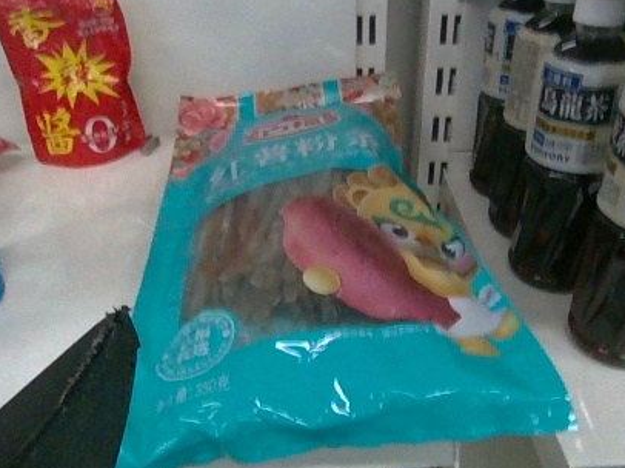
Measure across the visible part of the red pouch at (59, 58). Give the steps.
Real size ≈ 9.4 cm
Opposite edges: (14, 73), (128, 36)
Size in the image = √((128 − 14)² + (73 − 36)²) = 120 px
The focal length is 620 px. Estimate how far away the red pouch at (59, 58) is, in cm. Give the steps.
Depth = focal length × real size / size in the image = 620 × 9.4 / 120 = 48.6 cm
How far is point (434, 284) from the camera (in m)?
0.323
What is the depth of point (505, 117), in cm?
48.7
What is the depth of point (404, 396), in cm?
26.6
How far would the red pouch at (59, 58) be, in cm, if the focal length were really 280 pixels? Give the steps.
Depth = focal length × real size / size in the image = 280 × 9.4 / 120 = 21.9 cm
